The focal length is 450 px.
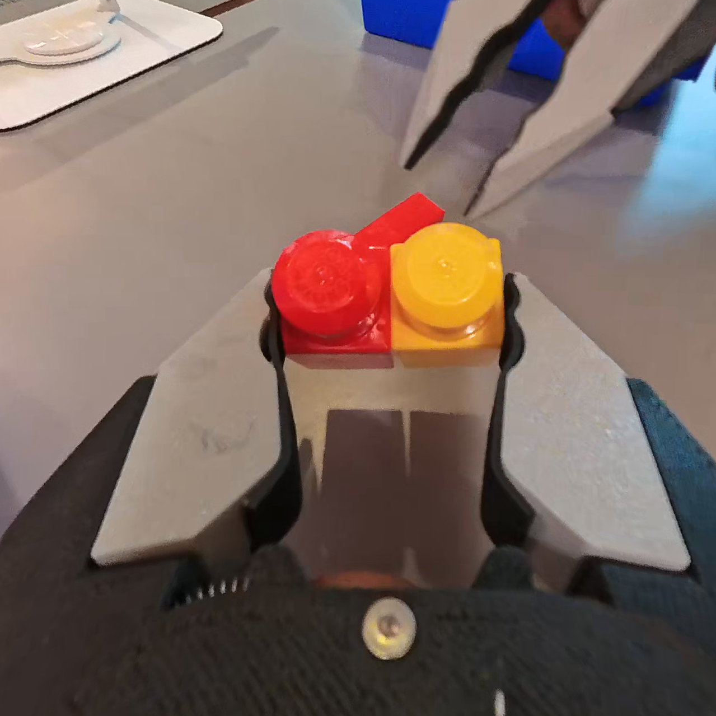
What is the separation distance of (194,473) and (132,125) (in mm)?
336

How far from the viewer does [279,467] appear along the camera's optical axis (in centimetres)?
7.6

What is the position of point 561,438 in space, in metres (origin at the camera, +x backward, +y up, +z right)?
(-0.077, -0.013, 0.035)

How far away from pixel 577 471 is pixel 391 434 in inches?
4.81

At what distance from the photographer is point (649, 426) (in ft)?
0.253

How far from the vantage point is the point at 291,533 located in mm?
174

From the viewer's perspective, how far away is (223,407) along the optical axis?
0.087m

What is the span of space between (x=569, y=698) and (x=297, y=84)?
1.314 ft

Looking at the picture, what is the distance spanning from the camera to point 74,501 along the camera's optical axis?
7.3 centimetres

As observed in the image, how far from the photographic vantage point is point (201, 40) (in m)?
0.386

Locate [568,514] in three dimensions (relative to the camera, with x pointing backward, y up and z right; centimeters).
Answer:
(-6.6, -2.2, 3.1)

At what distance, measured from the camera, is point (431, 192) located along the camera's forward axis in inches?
10.73

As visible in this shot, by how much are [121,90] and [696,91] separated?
46.1 cm

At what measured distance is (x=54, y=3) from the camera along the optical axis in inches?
17.54

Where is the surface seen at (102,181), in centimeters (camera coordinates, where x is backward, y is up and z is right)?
(-28.8, 11.3, -15.9)

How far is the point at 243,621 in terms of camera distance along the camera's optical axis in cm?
5.5
